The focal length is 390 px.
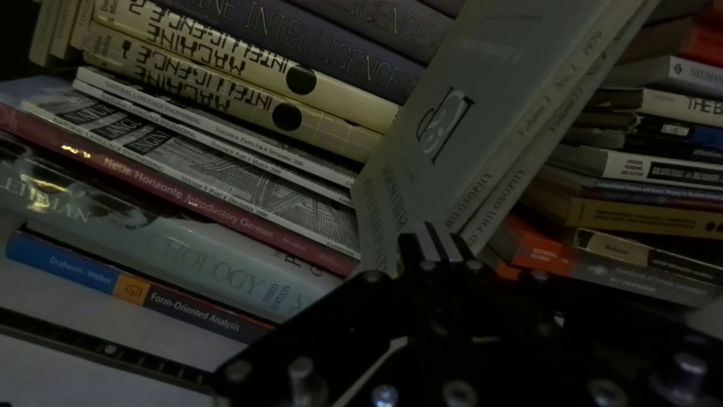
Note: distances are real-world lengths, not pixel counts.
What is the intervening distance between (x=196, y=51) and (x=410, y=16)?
0.534 ft

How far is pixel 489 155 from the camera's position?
0.168 m

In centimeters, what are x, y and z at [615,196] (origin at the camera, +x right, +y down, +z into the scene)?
(23.9, -0.6, 35.7)

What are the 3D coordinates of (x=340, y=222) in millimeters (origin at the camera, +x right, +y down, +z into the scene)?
(-12, 16, 324)

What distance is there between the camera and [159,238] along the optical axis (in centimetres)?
26.9

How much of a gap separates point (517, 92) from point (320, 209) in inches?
7.71

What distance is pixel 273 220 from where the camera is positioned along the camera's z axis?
0.281m

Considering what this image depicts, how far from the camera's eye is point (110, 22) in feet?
0.917

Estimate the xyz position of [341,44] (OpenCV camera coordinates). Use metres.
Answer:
(-0.011, -0.121, 0.296)

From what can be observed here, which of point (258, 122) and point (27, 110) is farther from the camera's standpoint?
point (258, 122)

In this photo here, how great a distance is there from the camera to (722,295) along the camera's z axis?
41.2cm

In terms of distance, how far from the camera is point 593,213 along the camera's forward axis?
14.23 inches

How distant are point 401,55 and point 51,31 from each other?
25.7 centimetres

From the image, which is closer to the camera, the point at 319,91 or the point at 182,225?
the point at 182,225

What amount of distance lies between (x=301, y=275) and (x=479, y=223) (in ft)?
0.511

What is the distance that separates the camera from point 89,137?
251 mm

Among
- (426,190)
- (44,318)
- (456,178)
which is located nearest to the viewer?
(456,178)

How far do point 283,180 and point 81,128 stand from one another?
0.480ft

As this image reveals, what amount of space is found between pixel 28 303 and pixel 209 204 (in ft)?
0.460

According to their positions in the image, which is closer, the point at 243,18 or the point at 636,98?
the point at 243,18

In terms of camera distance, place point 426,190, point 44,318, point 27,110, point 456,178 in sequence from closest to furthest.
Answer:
point 456,178
point 426,190
point 27,110
point 44,318

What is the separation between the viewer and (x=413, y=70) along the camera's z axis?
1.003 ft

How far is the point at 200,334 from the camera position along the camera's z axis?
1.043 feet
